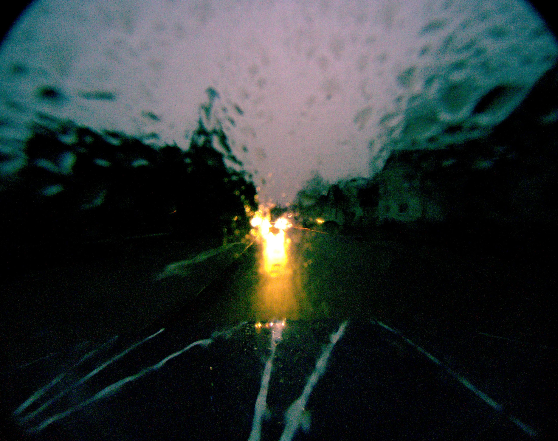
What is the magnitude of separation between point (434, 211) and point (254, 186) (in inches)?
755

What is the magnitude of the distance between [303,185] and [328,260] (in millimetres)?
36993

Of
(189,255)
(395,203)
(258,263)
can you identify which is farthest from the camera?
(395,203)

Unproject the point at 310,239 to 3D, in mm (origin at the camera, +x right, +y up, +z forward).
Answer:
(2556, -1439, 16594)

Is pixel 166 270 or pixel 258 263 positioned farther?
pixel 258 263

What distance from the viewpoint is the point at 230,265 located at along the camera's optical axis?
293 inches

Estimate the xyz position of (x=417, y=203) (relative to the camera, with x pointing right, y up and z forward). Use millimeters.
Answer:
(14622, 2067, 20816)

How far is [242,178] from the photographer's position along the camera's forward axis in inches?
843

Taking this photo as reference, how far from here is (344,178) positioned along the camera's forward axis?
84.6ft

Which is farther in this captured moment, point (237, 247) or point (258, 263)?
point (237, 247)

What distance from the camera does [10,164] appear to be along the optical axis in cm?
1234

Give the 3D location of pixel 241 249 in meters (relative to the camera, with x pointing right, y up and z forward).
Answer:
(-2.14, -1.49, 10.76)

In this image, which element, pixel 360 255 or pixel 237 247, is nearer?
pixel 360 255

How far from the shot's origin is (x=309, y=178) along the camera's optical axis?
42.1 m

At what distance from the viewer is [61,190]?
880 cm

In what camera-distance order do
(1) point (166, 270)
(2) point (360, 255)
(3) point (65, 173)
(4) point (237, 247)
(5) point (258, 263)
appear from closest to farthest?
(1) point (166, 270), (5) point (258, 263), (2) point (360, 255), (4) point (237, 247), (3) point (65, 173)

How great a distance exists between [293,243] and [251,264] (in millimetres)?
7074

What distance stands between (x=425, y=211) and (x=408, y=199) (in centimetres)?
251

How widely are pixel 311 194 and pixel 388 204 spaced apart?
764 inches

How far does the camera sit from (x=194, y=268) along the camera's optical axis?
22.0 ft

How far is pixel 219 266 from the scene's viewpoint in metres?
7.20

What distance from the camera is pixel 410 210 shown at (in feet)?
72.0

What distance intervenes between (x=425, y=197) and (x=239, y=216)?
19.9 meters
